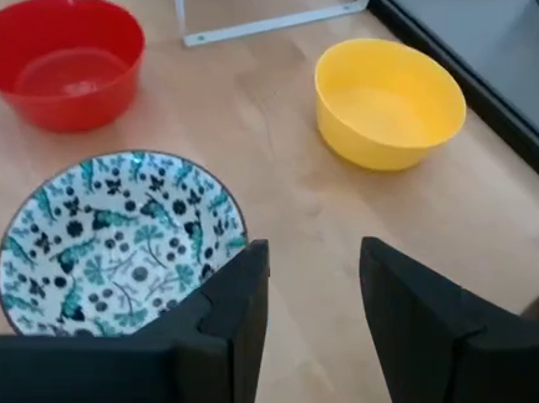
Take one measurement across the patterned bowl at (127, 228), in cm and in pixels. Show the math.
Real size ≈ 11.7 cm
Edges: (5, 311), (213, 177)
Apparent size = √((213 − 5)² + (311 − 177)²) = 247 px
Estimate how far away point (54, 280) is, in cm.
21.7
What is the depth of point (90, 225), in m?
0.24
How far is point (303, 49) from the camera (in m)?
0.40
